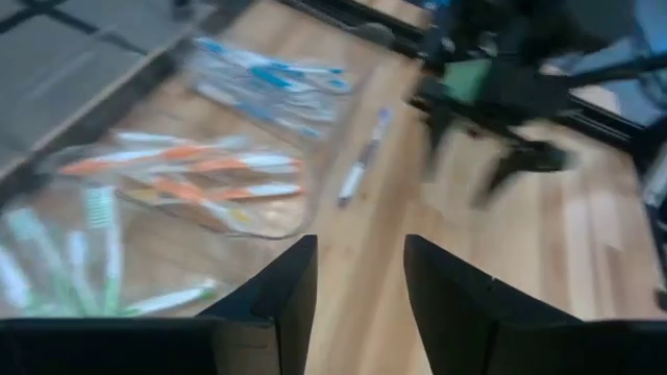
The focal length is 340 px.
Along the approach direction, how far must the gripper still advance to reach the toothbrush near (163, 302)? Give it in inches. Around 5.6 inches forward.
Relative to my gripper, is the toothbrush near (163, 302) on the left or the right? Left, as far as I can tell.
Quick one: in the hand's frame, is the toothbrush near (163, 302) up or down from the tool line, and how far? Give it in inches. It's 5.3 inches down.
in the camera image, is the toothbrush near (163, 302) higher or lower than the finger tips The toothbrush near (163, 302) is lower in the camera image.
